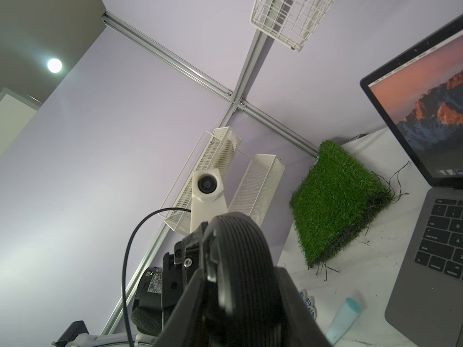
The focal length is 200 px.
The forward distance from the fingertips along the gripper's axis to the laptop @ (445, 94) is 187 mm.
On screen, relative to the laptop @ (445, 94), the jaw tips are lower.
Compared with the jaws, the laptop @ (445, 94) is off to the right.
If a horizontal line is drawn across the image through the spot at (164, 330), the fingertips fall above it.
